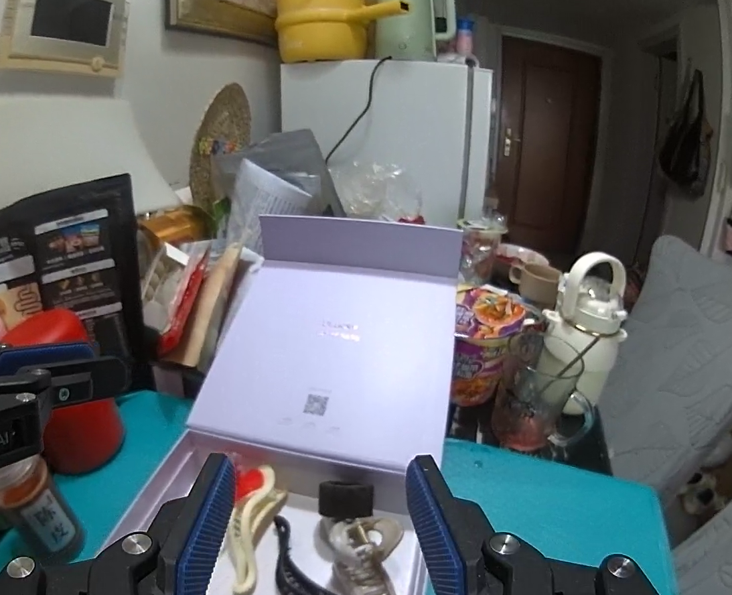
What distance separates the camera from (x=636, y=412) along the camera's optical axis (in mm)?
601

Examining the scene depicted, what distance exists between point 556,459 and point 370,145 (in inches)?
30.93

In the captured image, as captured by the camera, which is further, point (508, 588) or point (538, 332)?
point (538, 332)

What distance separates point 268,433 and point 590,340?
352 millimetres

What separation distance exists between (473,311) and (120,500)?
16.91 inches

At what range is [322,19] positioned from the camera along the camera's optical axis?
0.791 m

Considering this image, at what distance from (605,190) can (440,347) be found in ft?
11.339

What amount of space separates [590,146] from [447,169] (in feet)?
10.025

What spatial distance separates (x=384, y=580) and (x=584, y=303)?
352 millimetres

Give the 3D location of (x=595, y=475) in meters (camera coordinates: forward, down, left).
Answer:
(0.347, 0.170, -0.241)

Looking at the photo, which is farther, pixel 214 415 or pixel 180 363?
pixel 180 363

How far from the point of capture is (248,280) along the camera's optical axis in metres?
0.468

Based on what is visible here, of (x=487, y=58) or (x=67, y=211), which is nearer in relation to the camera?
(x=67, y=211)

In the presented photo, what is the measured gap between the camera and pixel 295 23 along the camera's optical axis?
80.8cm

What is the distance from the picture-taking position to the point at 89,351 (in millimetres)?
165

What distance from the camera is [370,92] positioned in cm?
88.0

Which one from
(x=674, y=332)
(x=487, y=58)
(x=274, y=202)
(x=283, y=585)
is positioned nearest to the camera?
(x=283, y=585)

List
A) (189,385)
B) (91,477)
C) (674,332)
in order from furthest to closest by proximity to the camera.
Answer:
1. (674,332)
2. (189,385)
3. (91,477)

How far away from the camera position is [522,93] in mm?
3160

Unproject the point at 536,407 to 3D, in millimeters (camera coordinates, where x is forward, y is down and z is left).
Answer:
(377, 104, -172)

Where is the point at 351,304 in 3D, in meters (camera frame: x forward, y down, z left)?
(0.417, 0.007, 0.015)

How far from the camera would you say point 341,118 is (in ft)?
3.028

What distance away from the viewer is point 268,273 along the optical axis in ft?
1.492
